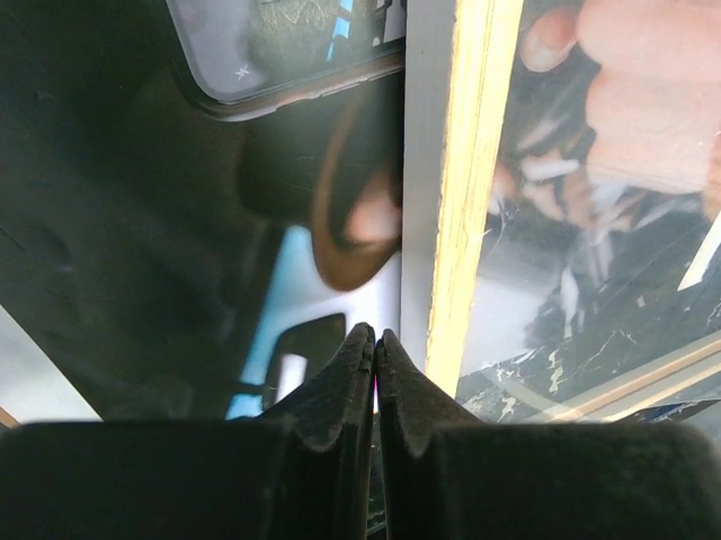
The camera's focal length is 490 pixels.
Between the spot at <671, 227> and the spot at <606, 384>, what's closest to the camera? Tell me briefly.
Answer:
The spot at <671, 227>, I think.
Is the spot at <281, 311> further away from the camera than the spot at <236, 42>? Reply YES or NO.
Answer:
YES
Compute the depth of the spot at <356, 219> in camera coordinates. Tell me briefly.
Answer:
About 5.6 in from the camera.
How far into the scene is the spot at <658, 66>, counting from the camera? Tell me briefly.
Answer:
Estimated at 5.8 in.
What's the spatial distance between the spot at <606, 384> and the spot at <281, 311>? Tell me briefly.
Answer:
Roughly 10.3 in.
